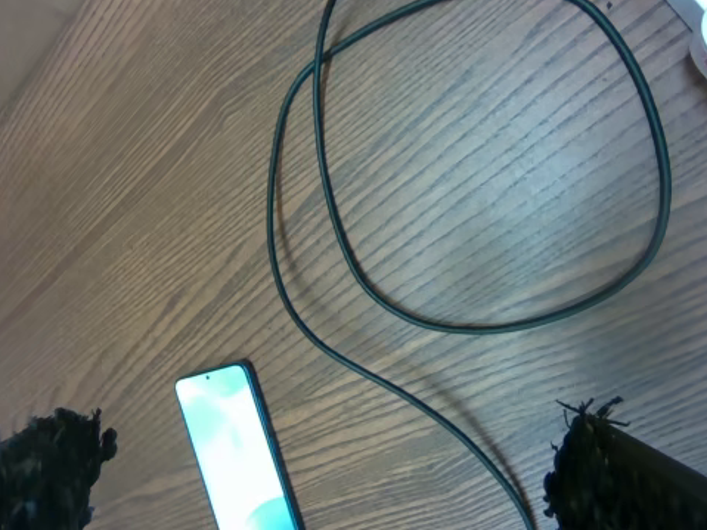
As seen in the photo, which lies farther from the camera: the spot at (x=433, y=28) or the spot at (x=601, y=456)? the spot at (x=433, y=28)
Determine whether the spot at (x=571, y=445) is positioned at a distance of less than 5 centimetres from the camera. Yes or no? no
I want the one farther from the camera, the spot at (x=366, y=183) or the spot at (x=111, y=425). the spot at (x=111, y=425)
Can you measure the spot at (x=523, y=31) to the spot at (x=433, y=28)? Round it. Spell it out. five centimetres
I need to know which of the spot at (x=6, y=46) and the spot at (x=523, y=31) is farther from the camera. the spot at (x=6, y=46)
